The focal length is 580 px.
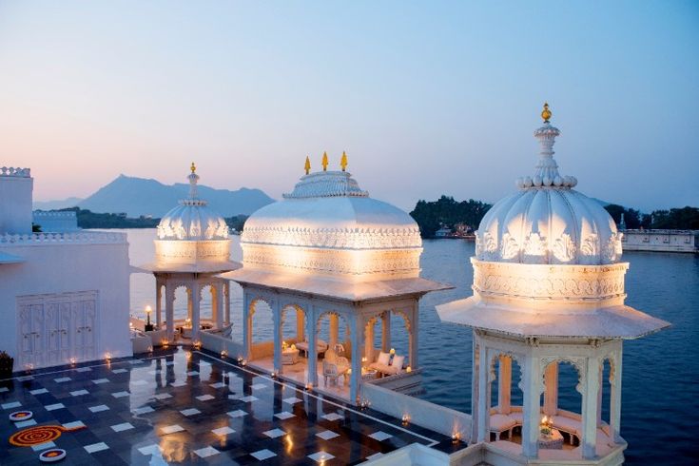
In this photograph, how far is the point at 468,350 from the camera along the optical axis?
90.9ft

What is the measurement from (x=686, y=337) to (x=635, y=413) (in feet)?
42.6

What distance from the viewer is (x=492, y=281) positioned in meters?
9.69

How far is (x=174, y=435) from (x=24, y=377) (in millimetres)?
6502

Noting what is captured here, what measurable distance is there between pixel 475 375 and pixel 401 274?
14.8 ft

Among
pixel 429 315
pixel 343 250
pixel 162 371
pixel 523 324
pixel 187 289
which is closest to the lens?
pixel 523 324

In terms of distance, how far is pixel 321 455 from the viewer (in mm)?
10414

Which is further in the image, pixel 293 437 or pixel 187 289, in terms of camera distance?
pixel 187 289

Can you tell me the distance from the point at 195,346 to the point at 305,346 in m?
4.13

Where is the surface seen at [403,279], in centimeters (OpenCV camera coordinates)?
(135, 115, 1440)

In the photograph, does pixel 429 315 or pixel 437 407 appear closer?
pixel 437 407

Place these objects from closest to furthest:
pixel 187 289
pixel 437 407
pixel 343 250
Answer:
pixel 437 407
pixel 343 250
pixel 187 289

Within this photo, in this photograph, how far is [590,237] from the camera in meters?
9.05

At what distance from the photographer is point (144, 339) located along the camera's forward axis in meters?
18.2

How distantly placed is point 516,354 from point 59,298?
13.2m

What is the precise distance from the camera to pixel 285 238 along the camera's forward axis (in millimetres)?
15469

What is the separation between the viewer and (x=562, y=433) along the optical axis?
10.7 m

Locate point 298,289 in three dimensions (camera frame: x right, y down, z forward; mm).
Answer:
(-1253, 1381, 14117)

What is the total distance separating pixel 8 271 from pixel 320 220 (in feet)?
28.7

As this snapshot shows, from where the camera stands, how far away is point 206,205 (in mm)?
21016

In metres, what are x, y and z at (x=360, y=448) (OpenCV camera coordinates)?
(0.21, 3.98, 10.69)

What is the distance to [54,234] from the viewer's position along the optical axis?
55.0 ft

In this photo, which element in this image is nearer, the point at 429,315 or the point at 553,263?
the point at 553,263
